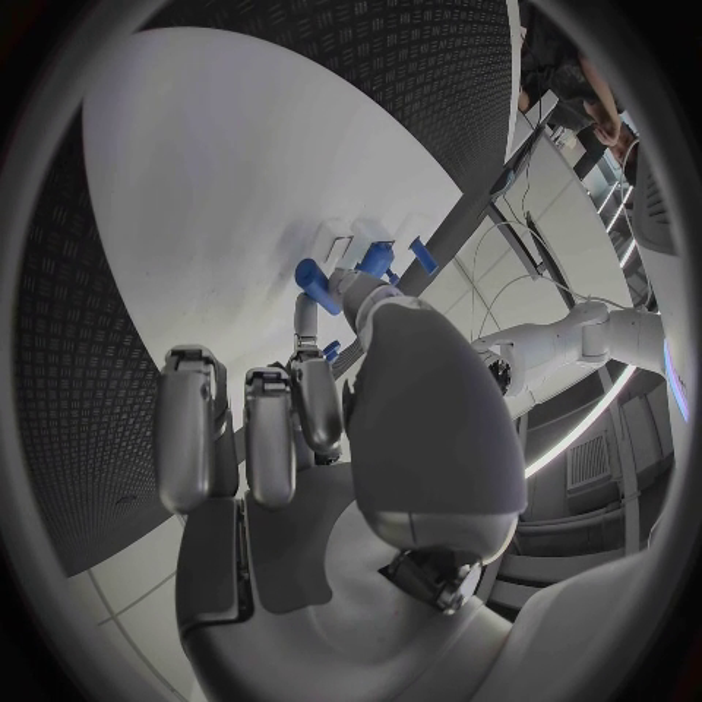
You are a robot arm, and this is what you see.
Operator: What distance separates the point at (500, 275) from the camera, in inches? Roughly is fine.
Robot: 42 in
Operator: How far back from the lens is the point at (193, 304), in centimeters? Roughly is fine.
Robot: 8 cm
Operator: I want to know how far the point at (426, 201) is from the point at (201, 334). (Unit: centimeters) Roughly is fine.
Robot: 24 cm
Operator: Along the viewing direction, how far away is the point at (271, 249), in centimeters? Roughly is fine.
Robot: 10 cm
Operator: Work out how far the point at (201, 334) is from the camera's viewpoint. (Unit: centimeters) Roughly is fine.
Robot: 10 cm
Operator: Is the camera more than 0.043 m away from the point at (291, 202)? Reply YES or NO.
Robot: YES
